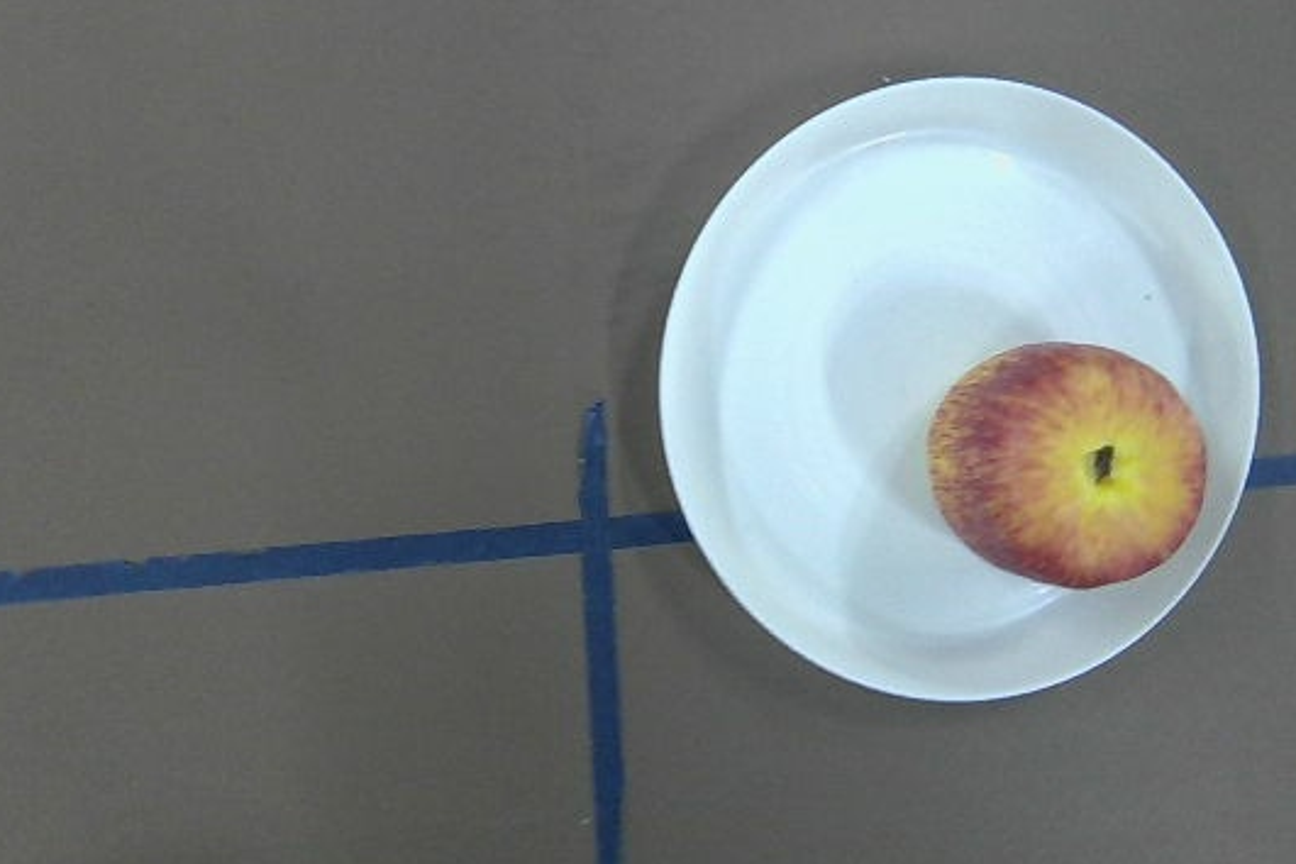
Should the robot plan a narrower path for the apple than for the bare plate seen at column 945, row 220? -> yes
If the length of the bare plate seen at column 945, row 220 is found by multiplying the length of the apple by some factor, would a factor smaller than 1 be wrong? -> yes
